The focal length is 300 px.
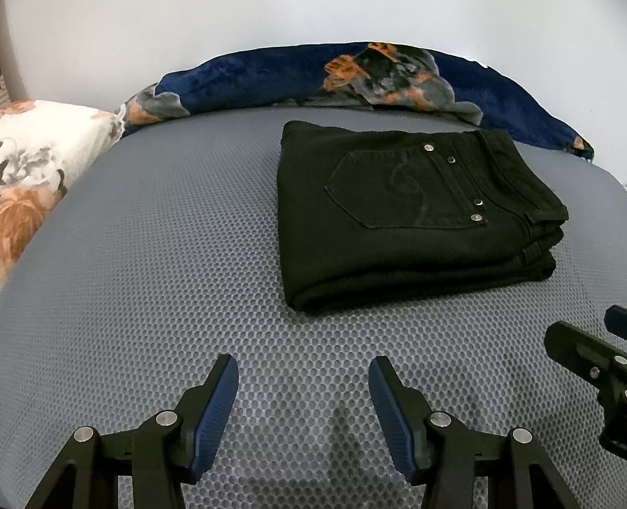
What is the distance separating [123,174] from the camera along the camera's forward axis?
0.353m

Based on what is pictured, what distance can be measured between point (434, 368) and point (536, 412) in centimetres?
9.3

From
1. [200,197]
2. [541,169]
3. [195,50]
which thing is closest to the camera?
[200,197]

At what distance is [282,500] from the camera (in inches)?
4.72

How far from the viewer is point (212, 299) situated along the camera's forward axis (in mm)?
212

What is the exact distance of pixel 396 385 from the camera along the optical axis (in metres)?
0.093

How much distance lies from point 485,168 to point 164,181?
36.6cm

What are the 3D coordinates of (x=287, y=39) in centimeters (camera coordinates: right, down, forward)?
(-4.2, -40.9, 44.9)

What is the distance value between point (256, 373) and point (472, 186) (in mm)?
245

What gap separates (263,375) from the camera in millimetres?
172

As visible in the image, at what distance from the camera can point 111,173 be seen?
14.19 inches

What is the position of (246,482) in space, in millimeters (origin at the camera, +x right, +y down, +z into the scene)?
(-36, 127, 126)

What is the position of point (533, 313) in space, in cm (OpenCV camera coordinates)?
(18.8, 4.4, 19.6)

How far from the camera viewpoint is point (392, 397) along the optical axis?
8.7cm

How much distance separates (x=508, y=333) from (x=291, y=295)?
0.169 m

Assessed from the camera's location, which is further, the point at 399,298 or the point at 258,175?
the point at 258,175

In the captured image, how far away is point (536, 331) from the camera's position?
18.5 cm

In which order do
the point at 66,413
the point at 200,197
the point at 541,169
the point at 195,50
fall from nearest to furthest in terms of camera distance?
the point at 66,413 < the point at 200,197 < the point at 541,169 < the point at 195,50

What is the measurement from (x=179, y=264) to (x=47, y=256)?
0.206 m

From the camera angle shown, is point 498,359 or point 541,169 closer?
point 498,359

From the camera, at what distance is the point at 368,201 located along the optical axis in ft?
0.804

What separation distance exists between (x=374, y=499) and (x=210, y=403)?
118mm

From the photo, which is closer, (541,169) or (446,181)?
(446,181)
